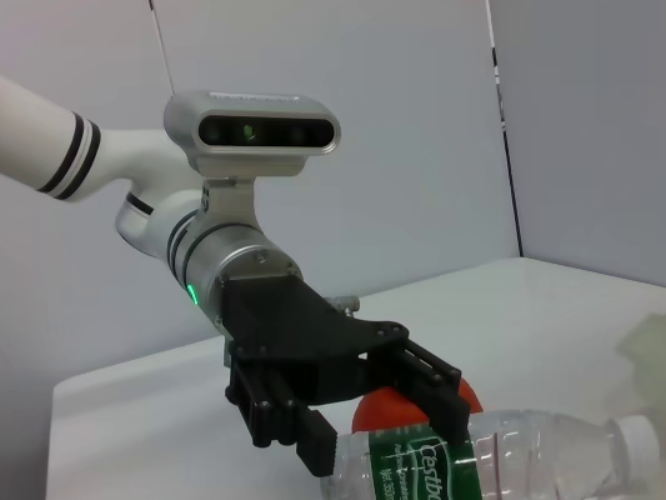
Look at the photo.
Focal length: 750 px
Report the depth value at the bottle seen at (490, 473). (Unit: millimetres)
401 millimeters.
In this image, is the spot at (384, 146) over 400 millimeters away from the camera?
Yes.
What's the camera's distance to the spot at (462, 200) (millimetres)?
970 millimeters.
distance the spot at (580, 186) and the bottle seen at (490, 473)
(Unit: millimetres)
519 millimeters.
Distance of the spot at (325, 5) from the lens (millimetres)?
879 millimeters.
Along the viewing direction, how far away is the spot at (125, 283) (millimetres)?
863 millimeters.
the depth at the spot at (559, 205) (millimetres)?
893 millimeters.
